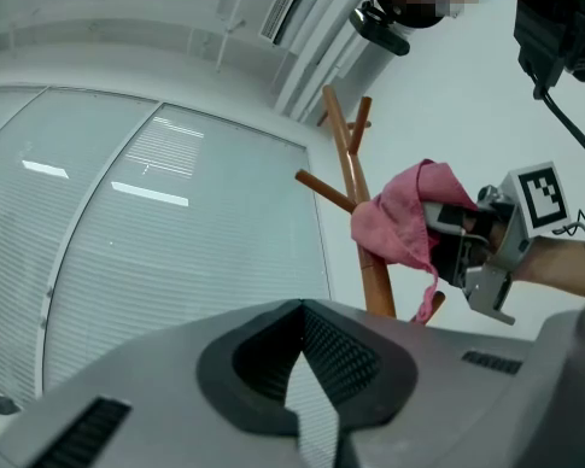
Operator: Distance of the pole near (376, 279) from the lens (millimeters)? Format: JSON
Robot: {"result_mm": 166}
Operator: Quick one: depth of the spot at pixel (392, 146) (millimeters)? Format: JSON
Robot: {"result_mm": 855}
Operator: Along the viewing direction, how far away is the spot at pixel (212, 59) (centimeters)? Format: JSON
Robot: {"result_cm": 109.3}
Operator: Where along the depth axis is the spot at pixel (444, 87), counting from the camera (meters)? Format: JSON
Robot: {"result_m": 0.561}
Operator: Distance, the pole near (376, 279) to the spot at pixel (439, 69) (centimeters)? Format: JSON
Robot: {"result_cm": 121.3}
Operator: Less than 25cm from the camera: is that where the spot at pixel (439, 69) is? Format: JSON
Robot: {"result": false}
